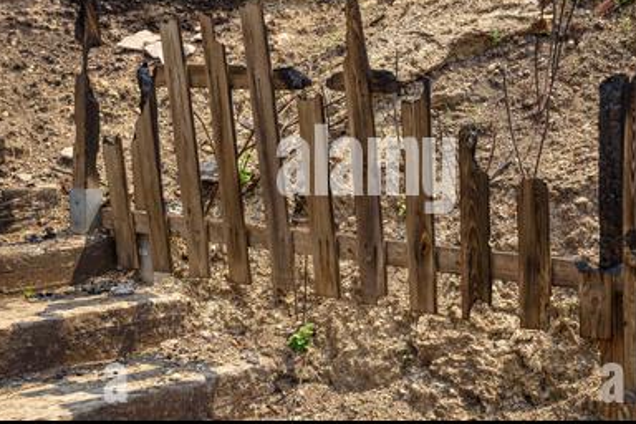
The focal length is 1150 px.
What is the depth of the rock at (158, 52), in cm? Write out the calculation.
Edges: (144, 48), (196, 51)
Physical size ≈ 30.6 cm
Size in the image = √((196 - 144)² + (51 - 48)²) = 52 px
Depth = focal length × physical size / size in the image = 1150 × 30.6 / 52 = 676.7 cm
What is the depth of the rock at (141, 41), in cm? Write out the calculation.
Edges: (121, 48), (158, 34)
Physical size ≈ 23.6 cm
Size in the image = √((158 - 121)² + (48 - 34)²) = 40 px
Depth = focal length × physical size / size in the image = 1150 × 23.6 / 40 = 678.5 cm
